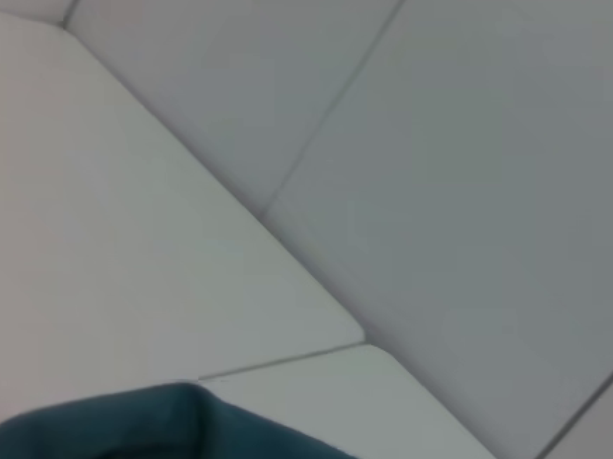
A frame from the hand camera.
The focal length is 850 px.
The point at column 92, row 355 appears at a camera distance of 588 mm.
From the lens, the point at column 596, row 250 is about 746 mm away.
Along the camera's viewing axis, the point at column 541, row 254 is 772 mm out.
